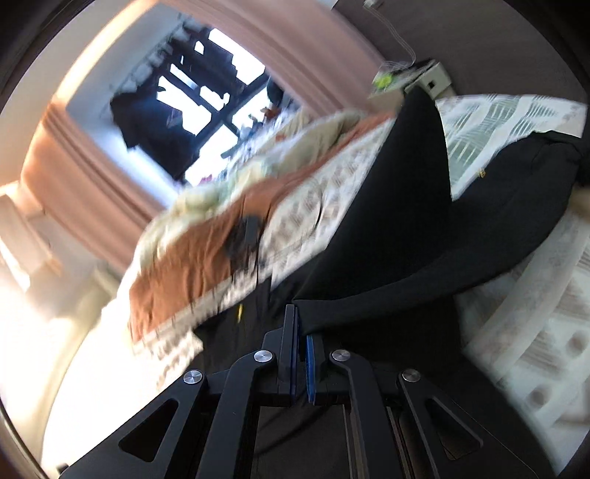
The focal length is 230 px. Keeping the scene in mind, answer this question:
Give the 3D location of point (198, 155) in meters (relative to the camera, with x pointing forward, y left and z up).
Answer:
(1.676, 0.840, 0.836)

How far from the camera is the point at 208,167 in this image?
2120mm

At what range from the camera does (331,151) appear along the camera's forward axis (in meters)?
0.780

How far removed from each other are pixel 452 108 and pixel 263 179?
60.4 cm

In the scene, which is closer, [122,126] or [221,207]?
[221,207]

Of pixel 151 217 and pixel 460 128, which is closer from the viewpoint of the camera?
pixel 460 128

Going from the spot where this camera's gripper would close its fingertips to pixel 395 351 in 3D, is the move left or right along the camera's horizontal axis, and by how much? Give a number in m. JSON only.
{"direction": "right", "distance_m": 0.076}

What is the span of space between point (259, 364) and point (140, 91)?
2337mm

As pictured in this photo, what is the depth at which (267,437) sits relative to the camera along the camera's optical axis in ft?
0.656

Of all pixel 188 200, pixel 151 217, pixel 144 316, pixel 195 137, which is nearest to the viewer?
pixel 144 316

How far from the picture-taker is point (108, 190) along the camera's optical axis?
3.623ft

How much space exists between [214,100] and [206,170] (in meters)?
0.751

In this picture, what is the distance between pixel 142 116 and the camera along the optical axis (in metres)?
1.251

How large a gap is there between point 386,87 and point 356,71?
25.2 cm

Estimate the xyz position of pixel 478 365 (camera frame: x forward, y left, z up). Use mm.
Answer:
(123, -144, -90)

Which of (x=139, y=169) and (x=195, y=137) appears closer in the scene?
(x=139, y=169)

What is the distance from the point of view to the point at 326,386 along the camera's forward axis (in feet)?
0.210

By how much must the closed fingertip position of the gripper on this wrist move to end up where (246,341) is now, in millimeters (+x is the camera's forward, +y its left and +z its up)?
(261, 96, -124)

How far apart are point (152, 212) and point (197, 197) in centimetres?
76.8

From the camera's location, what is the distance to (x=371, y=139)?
52.5cm

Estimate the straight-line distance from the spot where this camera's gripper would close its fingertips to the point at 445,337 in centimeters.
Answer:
13.1

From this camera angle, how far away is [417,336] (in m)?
0.159

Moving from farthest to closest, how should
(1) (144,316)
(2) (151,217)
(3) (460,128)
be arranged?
(2) (151,217), (1) (144,316), (3) (460,128)

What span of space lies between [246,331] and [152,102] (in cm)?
202.1

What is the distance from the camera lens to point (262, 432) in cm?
21.0

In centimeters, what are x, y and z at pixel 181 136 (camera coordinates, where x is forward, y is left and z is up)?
(151.9, 95.8, 96.6)

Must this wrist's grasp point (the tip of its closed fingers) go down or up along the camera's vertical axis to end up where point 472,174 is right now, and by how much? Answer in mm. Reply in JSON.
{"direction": "up", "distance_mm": 147}
